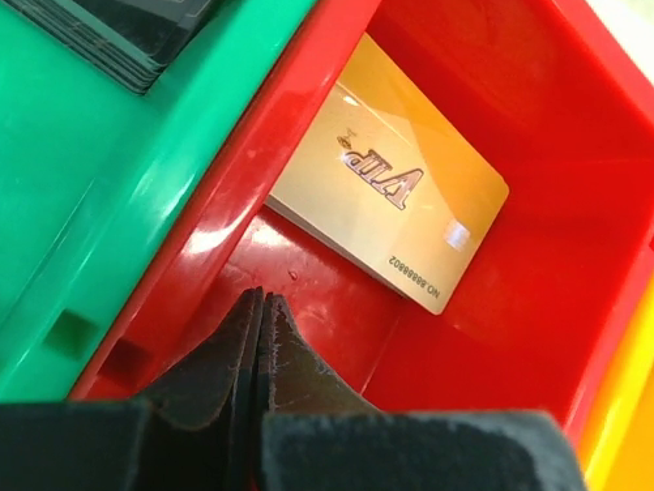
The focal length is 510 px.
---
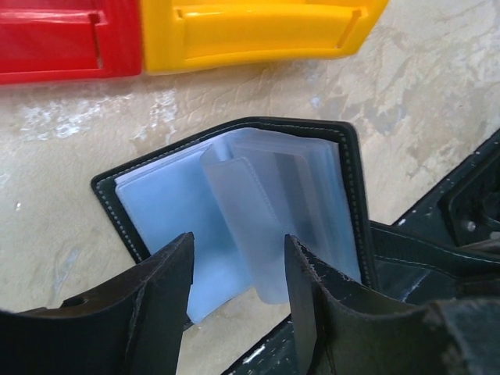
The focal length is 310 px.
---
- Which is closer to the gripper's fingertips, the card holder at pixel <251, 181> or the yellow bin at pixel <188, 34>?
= card holder
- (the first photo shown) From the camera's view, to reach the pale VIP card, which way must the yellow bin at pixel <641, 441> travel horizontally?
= left
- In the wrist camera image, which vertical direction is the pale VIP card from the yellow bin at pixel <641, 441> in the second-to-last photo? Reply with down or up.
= up
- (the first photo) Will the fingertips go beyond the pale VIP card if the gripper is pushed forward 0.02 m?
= No
